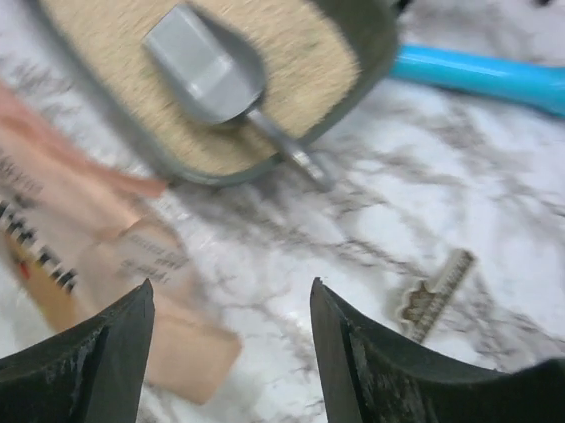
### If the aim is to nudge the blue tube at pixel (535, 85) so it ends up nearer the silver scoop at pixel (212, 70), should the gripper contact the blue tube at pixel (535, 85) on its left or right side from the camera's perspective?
Right.

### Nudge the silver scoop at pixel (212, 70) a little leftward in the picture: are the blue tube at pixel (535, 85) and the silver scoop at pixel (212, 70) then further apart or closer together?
Further apart.

